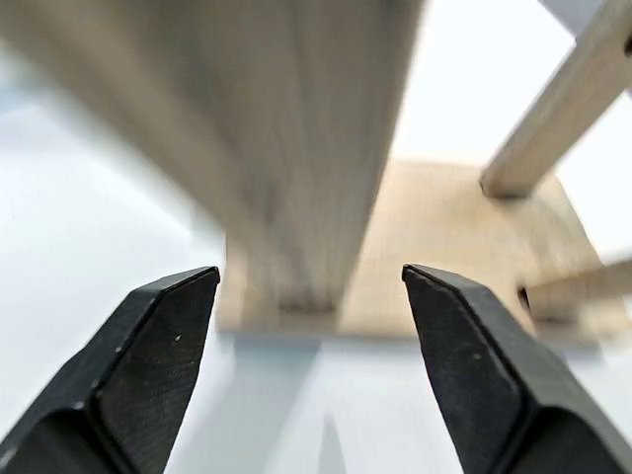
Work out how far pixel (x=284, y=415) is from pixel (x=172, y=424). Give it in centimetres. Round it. 9
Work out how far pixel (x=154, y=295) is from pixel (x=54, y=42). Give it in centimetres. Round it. 5
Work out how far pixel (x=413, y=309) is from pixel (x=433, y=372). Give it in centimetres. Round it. 2
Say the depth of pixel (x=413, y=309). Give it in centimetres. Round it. 9
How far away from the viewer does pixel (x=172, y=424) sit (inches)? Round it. 3
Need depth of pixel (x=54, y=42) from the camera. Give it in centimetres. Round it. 4
